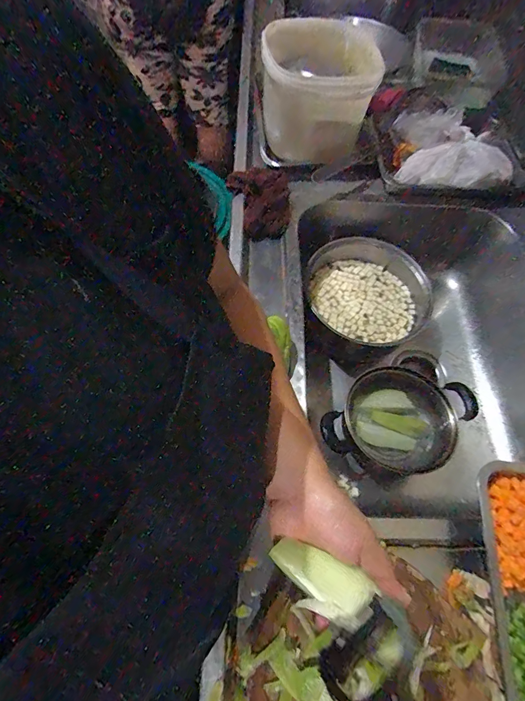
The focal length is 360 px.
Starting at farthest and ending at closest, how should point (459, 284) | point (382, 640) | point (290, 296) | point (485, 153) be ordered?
point (459, 284)
point (485, 153)
point (290, 296)
point (382, 640)

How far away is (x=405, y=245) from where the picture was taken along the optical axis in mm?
763

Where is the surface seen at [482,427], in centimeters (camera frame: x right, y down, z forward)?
(42.4, 14.9, 70.1)

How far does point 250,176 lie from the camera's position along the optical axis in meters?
0.710

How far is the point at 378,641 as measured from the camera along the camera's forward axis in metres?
0.253

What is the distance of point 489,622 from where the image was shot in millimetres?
416

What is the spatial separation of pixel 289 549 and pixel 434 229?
0.730m

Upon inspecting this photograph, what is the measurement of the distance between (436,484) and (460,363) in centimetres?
25.4

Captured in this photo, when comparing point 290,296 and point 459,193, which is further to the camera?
point 459,193

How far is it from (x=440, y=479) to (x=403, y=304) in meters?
0.350

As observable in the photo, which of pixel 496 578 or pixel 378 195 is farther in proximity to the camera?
pixel 378 195

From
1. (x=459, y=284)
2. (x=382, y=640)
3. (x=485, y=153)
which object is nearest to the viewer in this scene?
(x=382, y=640)

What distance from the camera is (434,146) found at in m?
0.713

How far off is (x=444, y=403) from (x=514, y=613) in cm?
31.4

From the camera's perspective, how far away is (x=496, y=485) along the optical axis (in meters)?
0.460

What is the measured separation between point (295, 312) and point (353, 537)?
1.292 feet

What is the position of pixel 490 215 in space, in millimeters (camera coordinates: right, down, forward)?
(445, -263, 709)

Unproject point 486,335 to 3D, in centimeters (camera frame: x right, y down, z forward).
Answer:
(45.7, -3.0, 74.3)

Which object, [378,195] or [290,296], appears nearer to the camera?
[290,296]

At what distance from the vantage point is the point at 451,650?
367 millimetres

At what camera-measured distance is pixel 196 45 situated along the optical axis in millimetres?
1052

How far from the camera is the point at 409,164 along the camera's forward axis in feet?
2.461

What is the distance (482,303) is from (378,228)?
10.45 inches
